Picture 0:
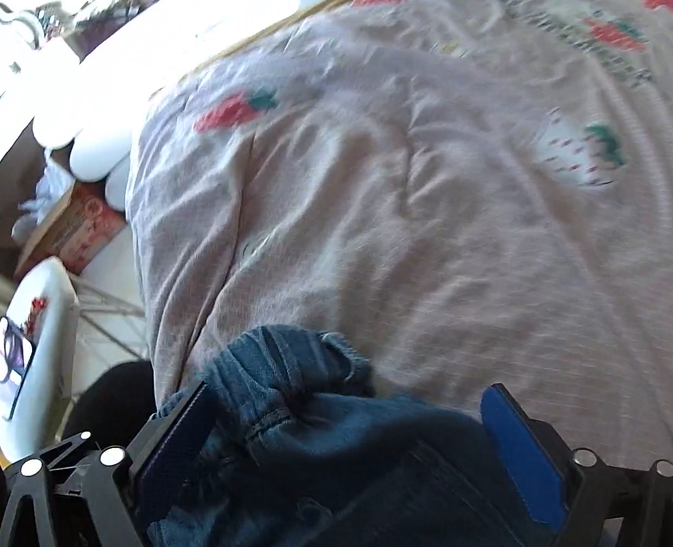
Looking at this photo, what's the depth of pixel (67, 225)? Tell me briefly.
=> The z-distance from the camera to pixel (67, 225) is 37.0 inches.
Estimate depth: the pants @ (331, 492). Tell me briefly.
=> The camera depth at the pants @ (331, 492) is 3.5 inches.
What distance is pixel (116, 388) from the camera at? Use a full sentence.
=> From where the picture was taken, pixel (116, 388) is about 7.6 inches away.
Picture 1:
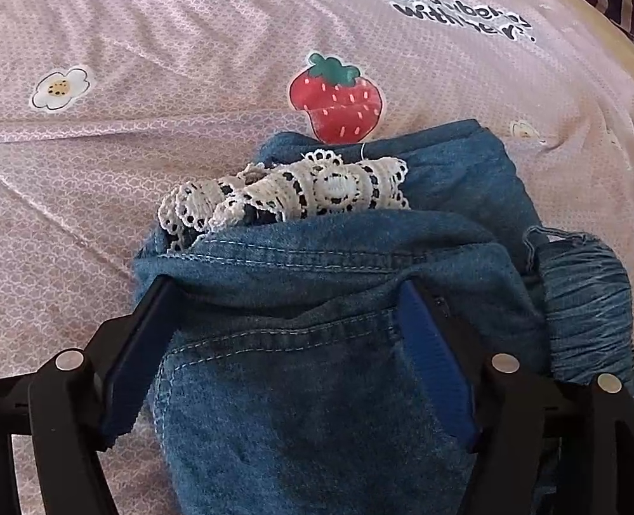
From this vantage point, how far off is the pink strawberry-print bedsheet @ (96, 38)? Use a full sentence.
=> Relative to the camera, the pink strawberry-print bedsheet @ (96, 38) sits at a depth of 6.7 inches.
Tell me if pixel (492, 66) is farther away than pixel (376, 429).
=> Yes
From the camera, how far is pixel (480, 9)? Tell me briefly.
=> From the lens, pixel (480, 9) is about 12.8 inches away.
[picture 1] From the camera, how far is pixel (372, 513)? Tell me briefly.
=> The camera depth at pixel (372, 513) is 3.5 inches.
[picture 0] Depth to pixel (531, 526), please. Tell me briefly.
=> The range from the camera to pixel (531, 526) is 3.1 inches.
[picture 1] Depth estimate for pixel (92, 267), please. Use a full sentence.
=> Relative to the camera, pixel (92, 267) sits at a depth of 5.0 inches.
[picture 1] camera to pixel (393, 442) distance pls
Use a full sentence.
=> As far as I can tell, pixel (393, 442) is 3.9 inches from the camera.
